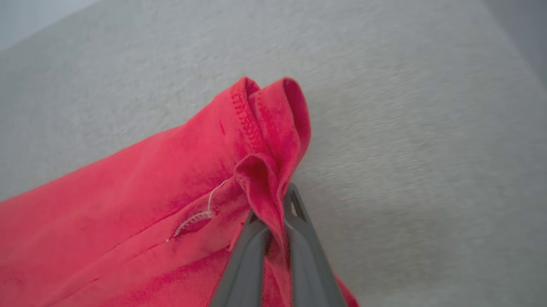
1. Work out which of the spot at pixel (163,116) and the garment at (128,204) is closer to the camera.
the garment at (128,204)
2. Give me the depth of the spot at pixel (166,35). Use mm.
228 millimetres
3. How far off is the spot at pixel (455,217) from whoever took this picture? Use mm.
139 millimetres
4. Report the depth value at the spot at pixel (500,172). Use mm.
140 millimetres
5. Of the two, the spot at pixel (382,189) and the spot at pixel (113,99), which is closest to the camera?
the spot at pixel (382,189)
